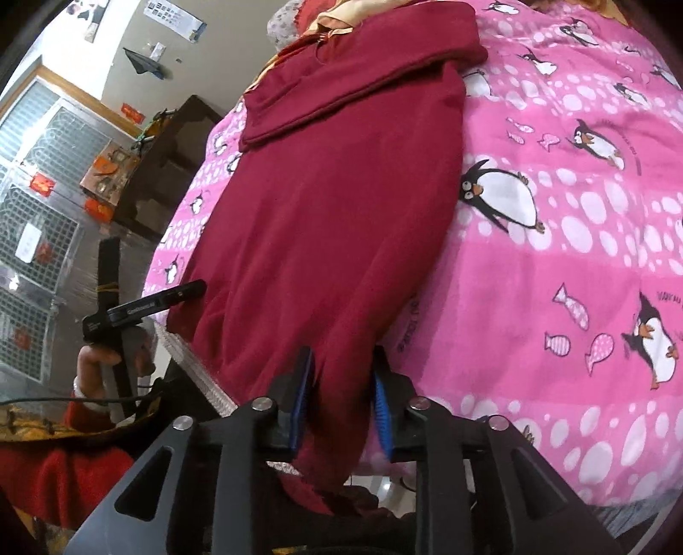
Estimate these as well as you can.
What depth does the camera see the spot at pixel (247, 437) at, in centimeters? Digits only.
6.3
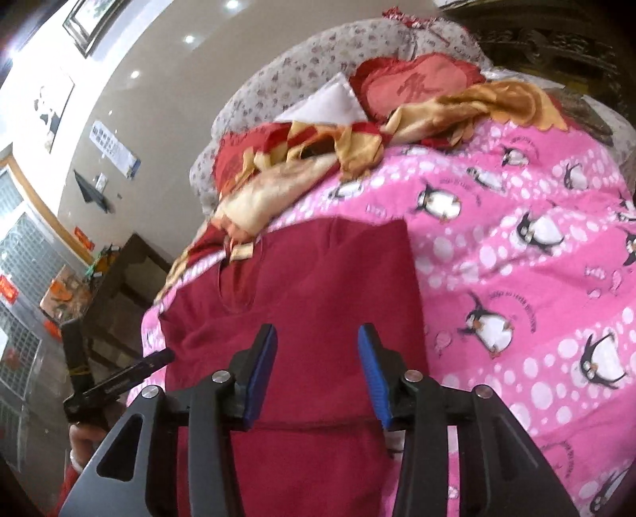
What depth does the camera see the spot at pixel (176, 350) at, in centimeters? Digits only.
34.0
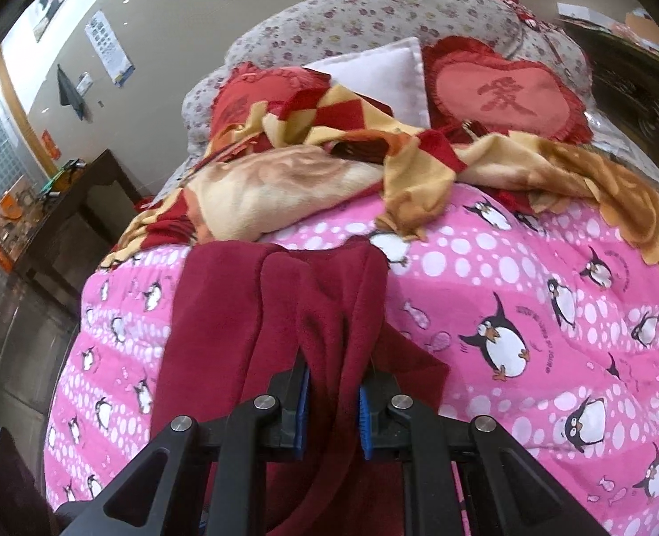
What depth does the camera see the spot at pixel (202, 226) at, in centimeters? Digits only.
27.9
